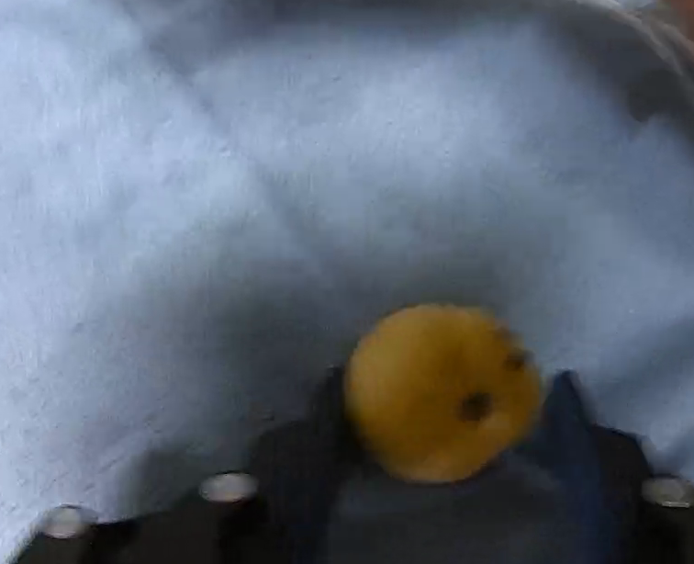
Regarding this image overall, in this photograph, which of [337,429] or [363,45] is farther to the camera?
[363,45]

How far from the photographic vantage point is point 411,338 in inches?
4.22

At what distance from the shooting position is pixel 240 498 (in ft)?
0.270

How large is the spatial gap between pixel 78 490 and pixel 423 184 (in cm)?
11.9

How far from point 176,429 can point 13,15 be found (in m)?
0.141

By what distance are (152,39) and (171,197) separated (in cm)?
5.5

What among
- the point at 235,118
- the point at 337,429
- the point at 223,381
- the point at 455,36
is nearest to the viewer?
the point at 337,429

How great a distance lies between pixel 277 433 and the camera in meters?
0.102

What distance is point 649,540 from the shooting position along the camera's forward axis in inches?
2.73

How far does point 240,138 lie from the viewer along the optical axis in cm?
14.7

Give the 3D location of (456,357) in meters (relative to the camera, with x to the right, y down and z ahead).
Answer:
(0.020, 0.014, 0.104)

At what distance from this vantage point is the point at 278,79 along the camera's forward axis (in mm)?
155

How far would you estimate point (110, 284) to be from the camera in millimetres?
130

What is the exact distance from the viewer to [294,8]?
0.539 ft

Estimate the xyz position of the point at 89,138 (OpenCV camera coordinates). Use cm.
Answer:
(-7.3, -3.7, 14.1)

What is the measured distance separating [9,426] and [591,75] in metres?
0.207

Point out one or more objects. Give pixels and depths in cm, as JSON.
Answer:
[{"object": "small yellow fruit", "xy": [441, 391], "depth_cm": 10.3}]

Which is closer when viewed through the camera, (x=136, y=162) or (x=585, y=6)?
(x=136, y=162)
